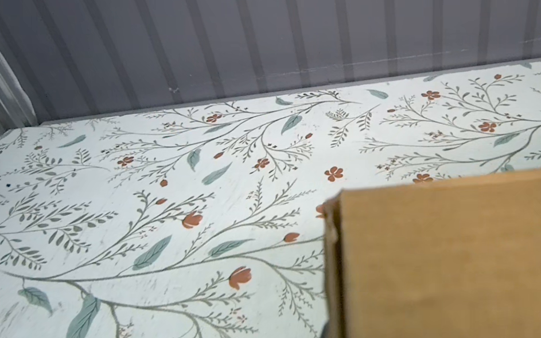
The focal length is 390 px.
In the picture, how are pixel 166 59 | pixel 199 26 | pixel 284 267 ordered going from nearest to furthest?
pixel 284 267 < pixel 199 26 < pixel 166 59

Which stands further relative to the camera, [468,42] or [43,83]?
[43,83]

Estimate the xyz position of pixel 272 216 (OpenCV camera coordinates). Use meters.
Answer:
(0.005, 0.032, 0.308)

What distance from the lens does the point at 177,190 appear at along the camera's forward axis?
36.3cm

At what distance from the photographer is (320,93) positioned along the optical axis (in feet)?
1.42

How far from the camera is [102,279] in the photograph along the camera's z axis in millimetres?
308

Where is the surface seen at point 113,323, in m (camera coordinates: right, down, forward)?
(-0.091, 0.087, 0.276)

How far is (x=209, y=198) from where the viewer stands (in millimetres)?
345

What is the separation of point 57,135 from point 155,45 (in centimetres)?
14.2

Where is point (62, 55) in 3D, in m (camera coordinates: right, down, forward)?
(-0.246, -0.133, 0.525)

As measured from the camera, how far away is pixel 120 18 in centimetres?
48.2

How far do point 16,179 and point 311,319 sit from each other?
1.120ft

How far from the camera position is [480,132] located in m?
0.32

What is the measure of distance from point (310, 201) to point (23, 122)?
439mm

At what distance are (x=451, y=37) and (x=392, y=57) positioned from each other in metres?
0.08

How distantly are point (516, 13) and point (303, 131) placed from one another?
28.7cm

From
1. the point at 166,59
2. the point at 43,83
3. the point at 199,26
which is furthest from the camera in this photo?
the point at 43,83

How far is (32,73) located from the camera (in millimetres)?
547

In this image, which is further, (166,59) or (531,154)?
(166,59)

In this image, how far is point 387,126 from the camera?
1.167 ft

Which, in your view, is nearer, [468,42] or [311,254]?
[311,254]

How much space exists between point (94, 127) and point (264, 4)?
23.4 centimetres

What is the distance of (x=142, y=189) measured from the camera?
375 mm
